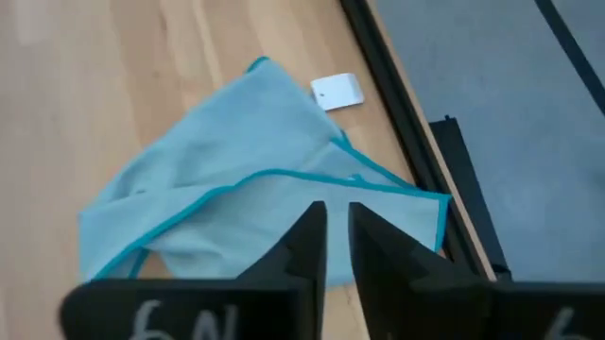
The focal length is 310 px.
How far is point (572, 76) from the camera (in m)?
1.315
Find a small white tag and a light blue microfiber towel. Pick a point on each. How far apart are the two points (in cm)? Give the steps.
Small white tag: at (337, 92), depth ≈ 32.0 cm
Light blue microfiber towel: at (236, 179), depth ≈ 29.3 cm
Difference across the image ≈ 13.5 cm
Depth difference = 32.0 - 29.3 = 2.7 cm
Total distance = sqrt(difference across the image^2 + depth difference^2) = sqrt(13.5^2 + 2.7^2) = 13.8 cm
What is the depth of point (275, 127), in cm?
30.8
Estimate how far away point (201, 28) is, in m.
0.330
